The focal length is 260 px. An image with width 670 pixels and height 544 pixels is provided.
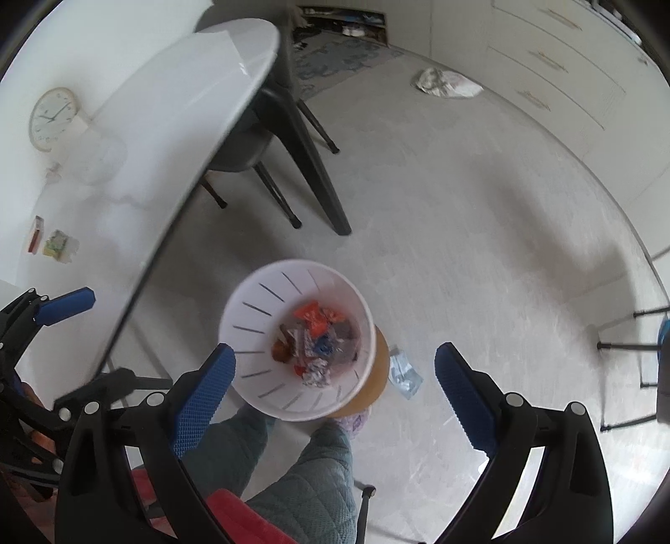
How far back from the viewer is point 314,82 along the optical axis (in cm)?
131.1

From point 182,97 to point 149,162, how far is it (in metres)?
0.146

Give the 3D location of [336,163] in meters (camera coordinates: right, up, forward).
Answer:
(0.007, 0.497, 1.070)

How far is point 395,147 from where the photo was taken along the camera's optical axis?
104.4 cm

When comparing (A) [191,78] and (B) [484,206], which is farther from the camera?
(B) [484,206]

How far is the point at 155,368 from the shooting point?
0.949 metres

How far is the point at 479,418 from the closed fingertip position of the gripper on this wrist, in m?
0.080

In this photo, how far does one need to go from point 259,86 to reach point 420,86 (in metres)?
1.369

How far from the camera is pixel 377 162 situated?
3.391 ft

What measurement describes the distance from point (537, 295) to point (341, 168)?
0.967 meters

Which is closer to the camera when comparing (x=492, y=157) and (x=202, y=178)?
(x=202, y=178)

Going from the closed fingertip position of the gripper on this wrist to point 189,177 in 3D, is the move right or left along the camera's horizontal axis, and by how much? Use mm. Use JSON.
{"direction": "left", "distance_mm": 139}

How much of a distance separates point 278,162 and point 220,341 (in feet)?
3.278

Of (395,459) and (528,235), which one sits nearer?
(395,459)

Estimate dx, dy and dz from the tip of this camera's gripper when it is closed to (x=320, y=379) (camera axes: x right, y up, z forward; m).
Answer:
(-0.028, -0.167, 0.349)

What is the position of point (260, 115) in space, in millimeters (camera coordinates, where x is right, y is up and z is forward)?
(-143, 310, 415)

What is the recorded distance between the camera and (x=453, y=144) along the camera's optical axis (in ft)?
3.283

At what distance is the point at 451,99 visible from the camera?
109.1 cm

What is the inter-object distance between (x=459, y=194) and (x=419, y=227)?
246 millimetres

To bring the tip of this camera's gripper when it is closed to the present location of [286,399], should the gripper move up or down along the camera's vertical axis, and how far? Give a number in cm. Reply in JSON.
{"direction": "down", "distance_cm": 17.1}

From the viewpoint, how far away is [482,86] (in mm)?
1065

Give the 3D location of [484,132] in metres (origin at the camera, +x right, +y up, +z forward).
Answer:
(0.758, 0.729, 0.996)

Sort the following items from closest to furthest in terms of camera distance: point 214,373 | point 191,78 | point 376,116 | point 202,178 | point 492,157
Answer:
point 214,373 < point 202,178 < point 191,78 < point 492,157 < point 376,116

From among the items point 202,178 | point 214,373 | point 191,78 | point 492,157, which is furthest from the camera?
point 492,157

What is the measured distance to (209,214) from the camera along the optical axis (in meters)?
1.124

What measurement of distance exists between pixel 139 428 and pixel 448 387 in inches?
4.36

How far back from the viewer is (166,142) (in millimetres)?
237
